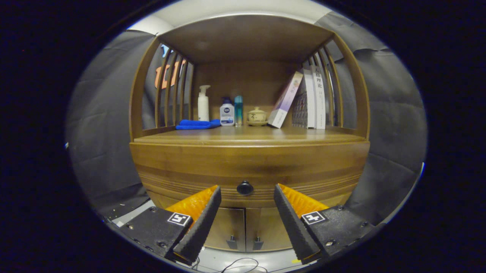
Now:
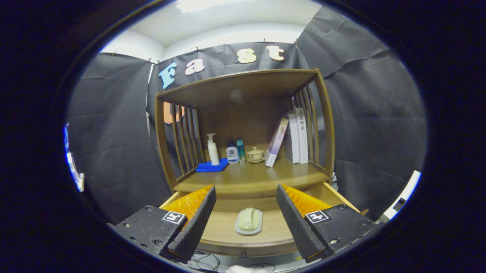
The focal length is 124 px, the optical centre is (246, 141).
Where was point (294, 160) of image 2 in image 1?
[309, 124]
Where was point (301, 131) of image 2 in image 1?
[318, 88]
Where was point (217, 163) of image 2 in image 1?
[206, 120]
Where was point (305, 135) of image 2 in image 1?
[323, 95]
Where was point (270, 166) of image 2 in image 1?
[277, 126]
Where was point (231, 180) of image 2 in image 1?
[221, 133]
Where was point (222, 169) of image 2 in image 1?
[211, 127]
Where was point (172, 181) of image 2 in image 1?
[135, 131]
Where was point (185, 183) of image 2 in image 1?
[154, 136]
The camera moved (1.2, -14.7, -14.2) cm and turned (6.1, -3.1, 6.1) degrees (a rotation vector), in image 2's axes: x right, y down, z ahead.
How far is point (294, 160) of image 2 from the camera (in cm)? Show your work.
In image 1: (309, 124)
Lens distortion: too large to triangulate
Depth by eye ≈ 50.8 cm
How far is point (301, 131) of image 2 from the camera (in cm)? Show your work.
In image 1: (318, 88)
Lens distortion: too large to triangulate
Depth by eye ≈ 48.4 cm
